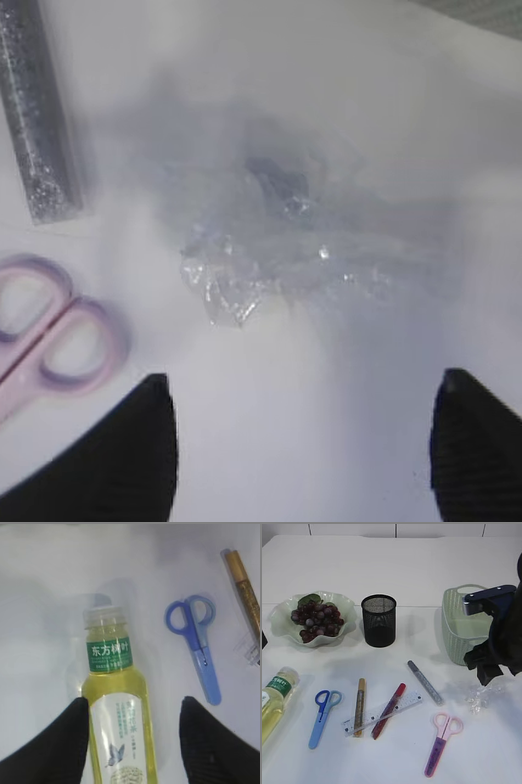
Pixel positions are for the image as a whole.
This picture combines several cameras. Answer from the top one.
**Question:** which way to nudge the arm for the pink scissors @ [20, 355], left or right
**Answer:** left

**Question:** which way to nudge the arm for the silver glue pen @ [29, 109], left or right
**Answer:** left

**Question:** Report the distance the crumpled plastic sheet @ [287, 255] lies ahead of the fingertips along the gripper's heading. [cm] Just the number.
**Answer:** 9.7

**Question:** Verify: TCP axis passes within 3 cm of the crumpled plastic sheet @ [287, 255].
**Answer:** Yes.

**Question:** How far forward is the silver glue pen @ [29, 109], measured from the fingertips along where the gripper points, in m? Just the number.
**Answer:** 0.097

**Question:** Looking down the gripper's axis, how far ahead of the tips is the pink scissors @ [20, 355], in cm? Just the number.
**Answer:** 7.8

